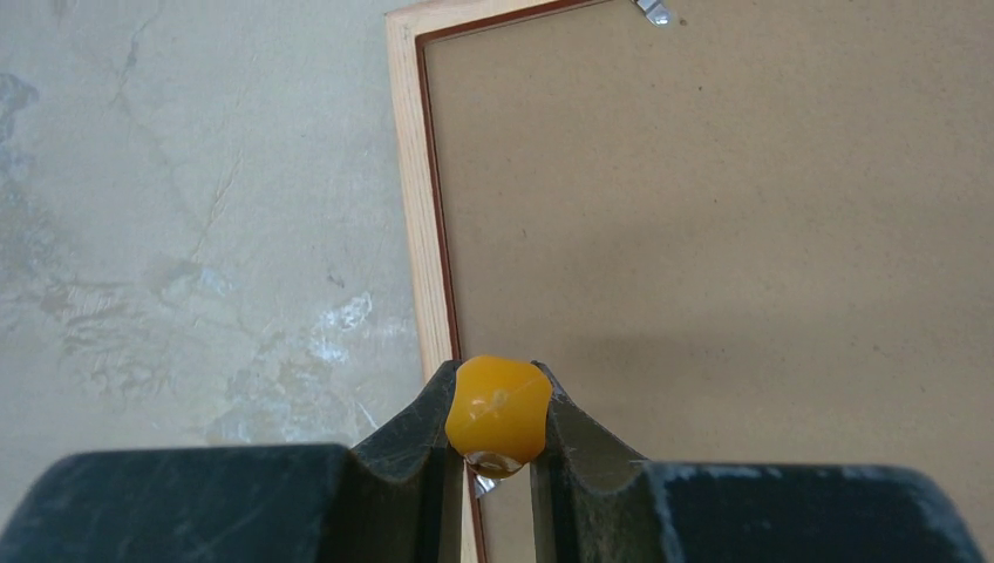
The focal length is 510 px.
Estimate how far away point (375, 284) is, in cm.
23.9
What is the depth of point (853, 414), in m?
0.19
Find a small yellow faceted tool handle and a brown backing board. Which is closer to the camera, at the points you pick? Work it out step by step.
Small yellow faceted tool handle: pixel (495, 422), depth ~ 9.3 cm
Brown backing board: pixel (715, 176), depth ~ 20.3 cm
Depths: 9.3 < 20.3
Closer to the camera: small yellow faceted tool handle
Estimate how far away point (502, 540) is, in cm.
21.4
